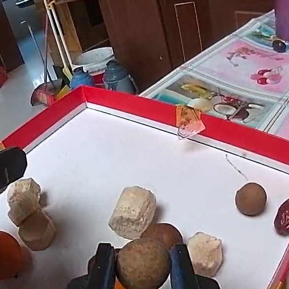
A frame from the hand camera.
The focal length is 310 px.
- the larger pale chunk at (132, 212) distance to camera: 185 mm
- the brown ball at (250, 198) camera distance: 191 mm
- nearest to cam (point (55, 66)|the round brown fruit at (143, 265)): the round brown fruit at (143, 265)
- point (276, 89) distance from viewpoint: 338 mm
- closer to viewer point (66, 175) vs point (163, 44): point (66, 175)
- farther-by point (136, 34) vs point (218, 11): 216 mm
